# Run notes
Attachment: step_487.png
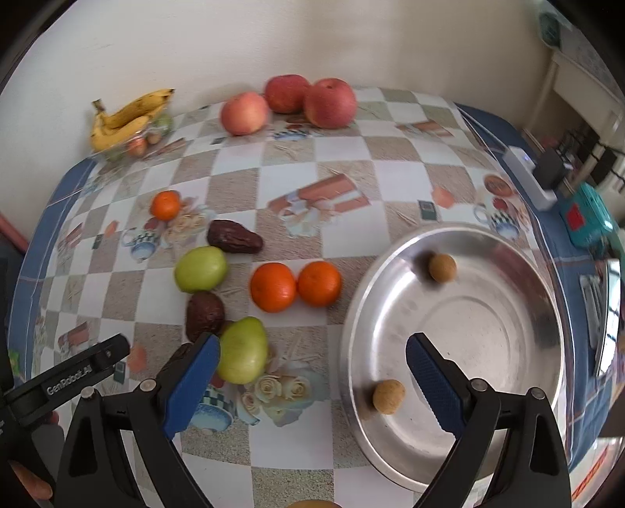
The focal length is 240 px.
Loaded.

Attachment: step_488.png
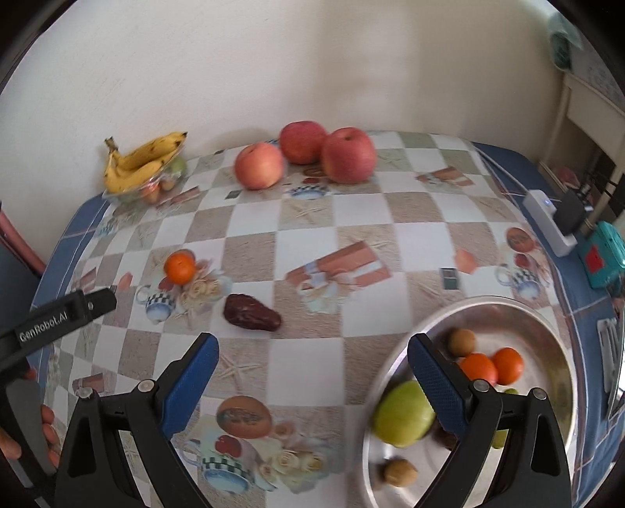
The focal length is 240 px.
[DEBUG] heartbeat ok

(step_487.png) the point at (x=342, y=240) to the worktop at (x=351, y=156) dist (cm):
11.9
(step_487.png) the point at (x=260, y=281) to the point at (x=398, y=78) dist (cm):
47.3
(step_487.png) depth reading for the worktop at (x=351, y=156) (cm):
26.5
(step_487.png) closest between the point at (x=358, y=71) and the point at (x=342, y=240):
point at (x=342, y=240)
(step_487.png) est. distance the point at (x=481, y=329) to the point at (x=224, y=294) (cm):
24.3
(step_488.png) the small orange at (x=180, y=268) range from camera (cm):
23.9
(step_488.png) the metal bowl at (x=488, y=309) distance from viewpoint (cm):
17.2
